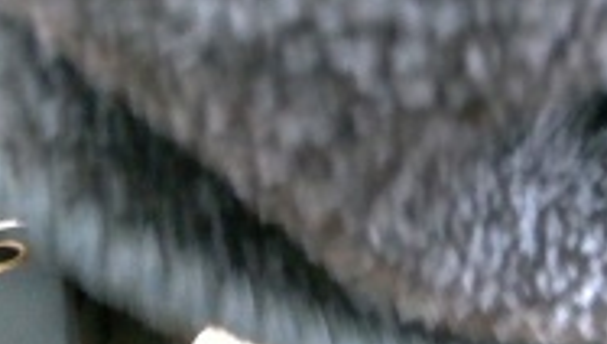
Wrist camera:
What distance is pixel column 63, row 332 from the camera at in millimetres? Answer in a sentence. In camera coordinates, pixel column 63, row 332 has a depth of 67 millimetres.
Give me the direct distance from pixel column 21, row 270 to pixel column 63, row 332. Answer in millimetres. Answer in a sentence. The real-world distance between pixel column 21, row 270 and pixel column 63, row 332 is approximately 12 millimetres.
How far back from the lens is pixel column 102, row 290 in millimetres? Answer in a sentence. From the lens, pixel column 102, row 290 is about 77 millimetres away.
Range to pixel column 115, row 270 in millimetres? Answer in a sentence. From where the picture was taken, pixel column 115, row 270 is about 74 millimetres away.
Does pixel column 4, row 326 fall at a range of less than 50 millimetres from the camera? No
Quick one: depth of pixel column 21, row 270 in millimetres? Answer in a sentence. Relative to the camera, pixel column 21, row 270 sits at a depth of 76 millimetres.
